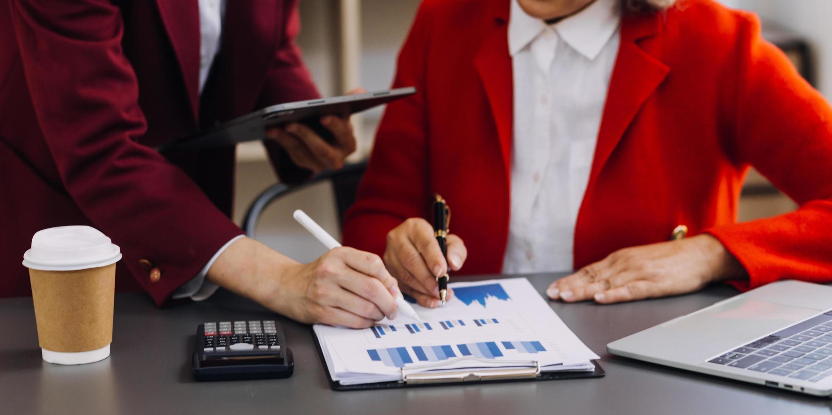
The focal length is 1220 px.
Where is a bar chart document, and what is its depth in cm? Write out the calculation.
Position in the image: (459, 338)
Edges: (322, 350), (567, 327)
Size in pixels = √((567 - 322)² + (350 - 327)²) = 246 px
Actual size ≈ 20.5 cm
Distance from the camera = focal length × actual size / size in pixels = 1220 × 20.5 / 246 = 101.7 cm
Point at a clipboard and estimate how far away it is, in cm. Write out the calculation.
Position in the image: (460, 376)
Edges: (328, 376), (605, 373)
Size in pixels = √((605 - 328)² + (376 - 373)²) = 277 px
Actual size ≈ 21.4 cm
Distance from the camera = focal length × actual size / size in pixels = 1220 × 21.4 / 277 = 94.3 cm
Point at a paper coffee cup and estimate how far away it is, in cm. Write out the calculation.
Position in the image: (73, 293)
Edges: (70, 226), (76, 363)
Size in pixels = √((76 - 70)² + (363 - 226)²) = 137 px
Actual size ≈ 10.8 cm
Distance from the camera = focal length × actual size / size in pixels = 1220 × 10.8 / 137 = 96.2 cm
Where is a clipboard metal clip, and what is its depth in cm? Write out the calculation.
Position in the image: (470, 372)
Edges: (402, 373), (538, 369)
Size in pixels = √((538 - 402)² + (373 - 369)²) = 136 px
Actual size ≈ 10.6 cm
Distance from the camera = focal length × actual size / size in pixels = 1220 × 10.6 / 136 = 95.1 cm
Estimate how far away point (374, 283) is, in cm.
104.2
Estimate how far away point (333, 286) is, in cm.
105.2
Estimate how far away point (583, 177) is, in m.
1.379
